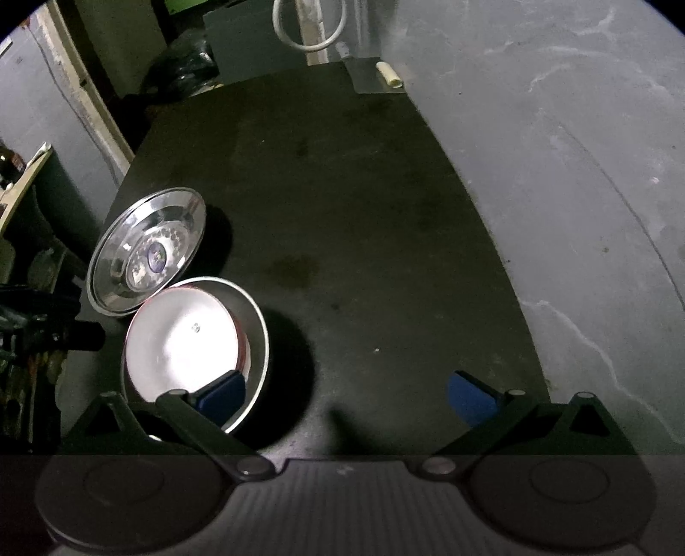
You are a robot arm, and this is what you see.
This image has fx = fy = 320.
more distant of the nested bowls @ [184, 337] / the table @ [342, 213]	table
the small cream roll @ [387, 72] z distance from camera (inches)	17.6
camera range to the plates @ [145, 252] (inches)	12.2
